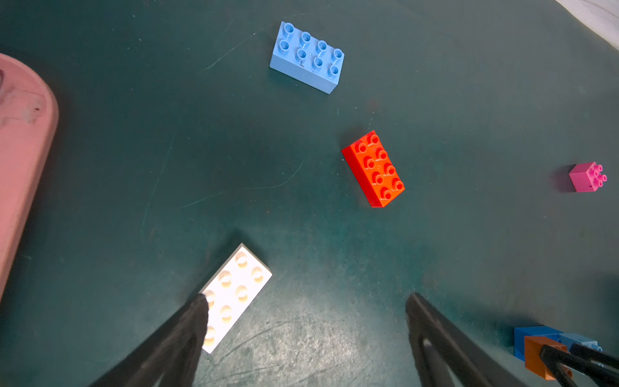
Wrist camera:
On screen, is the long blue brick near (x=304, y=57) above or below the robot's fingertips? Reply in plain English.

The long blue brick near (x=304, y=57) appears above the robot's fingertips in the photo.

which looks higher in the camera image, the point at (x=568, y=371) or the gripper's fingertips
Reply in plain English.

In the camera image, the gripper's fingertips appear higher than the point at (x=568, y=371).

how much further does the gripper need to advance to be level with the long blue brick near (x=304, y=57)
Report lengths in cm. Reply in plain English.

I'd say 15.8 centimeters.

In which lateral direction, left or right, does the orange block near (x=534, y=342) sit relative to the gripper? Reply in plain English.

Pretty sure it's right.

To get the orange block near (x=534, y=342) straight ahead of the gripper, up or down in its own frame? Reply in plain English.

Move the gripper down.

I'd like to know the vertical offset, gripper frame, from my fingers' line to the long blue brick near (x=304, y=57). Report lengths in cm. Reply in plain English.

Target offset 9.9 centimeters up.

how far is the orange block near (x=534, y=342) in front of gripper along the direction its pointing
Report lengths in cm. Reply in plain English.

About 7.6 centimeters, forward only.

